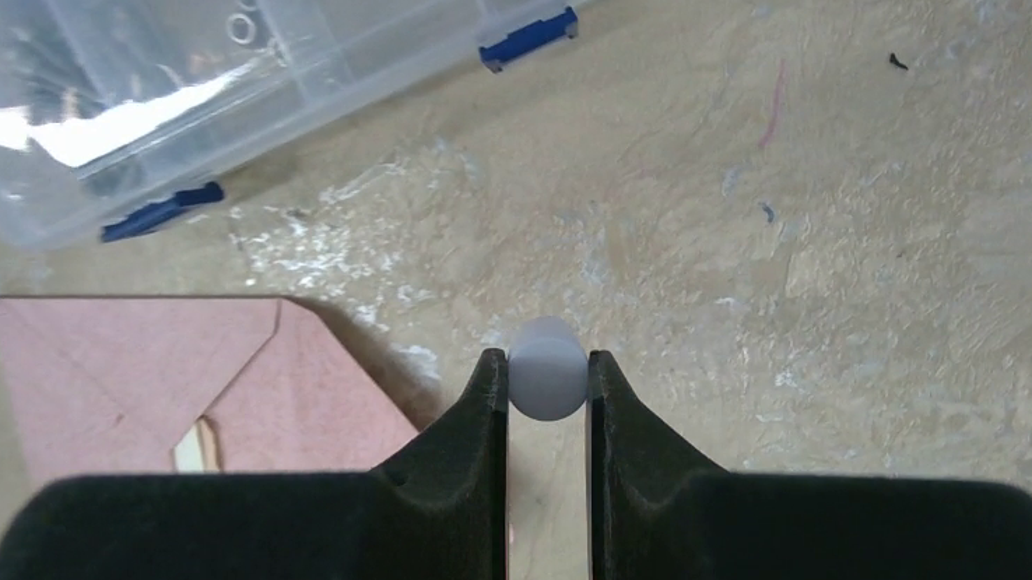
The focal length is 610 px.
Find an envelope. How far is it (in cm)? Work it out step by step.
Pixel: (129, 368)
Edges: (10, 392), (365, 374)
Apparent size = sqrt((365 - 10)^2 + (392 - 374)^2) = 355 px
Physical size ≈ 13.8 cm
Depth = focal length * physical size / apparent size = 610 * 13.8 / 355 = 23.7 cm
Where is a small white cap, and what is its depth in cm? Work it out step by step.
Pixel: (548, 359)
Edges: (509, 368), (586, 368)
Apparent size = 586 - 509 = 77 px
Physical size ≈ 1.7 cm
Depth = focal length * physical size / apparent size = 610 * 1.7 / 77 = 13.5 cm
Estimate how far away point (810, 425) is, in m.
0.224
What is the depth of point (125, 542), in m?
0.032
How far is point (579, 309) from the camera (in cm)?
21.5
